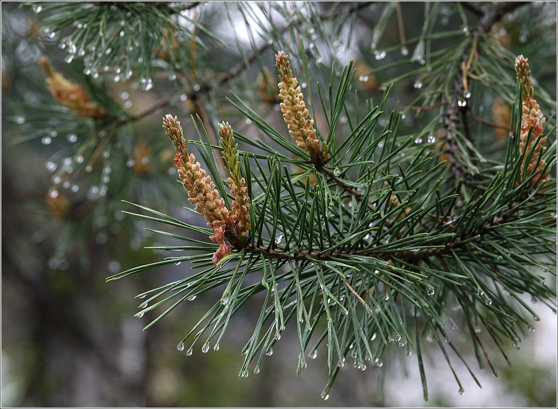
Going straight from the pink-tinged bud at (530, 123) to the brown branch at (386, 255) covers 9 centimeters.
The camera sees the brown branch at (386, 255) at a depth of 24 centimeters.
